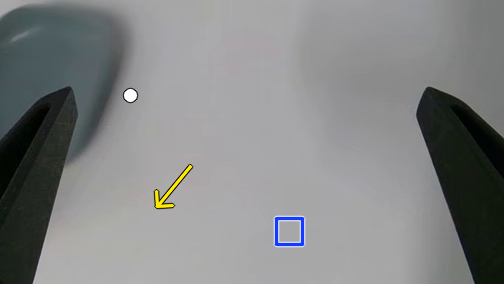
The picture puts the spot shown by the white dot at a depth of 349 millimetres.
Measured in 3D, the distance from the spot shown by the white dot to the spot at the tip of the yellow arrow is 91 millimetres.
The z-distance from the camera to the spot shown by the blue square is 288 millimetres.
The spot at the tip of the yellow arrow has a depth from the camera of 317 millimetres.
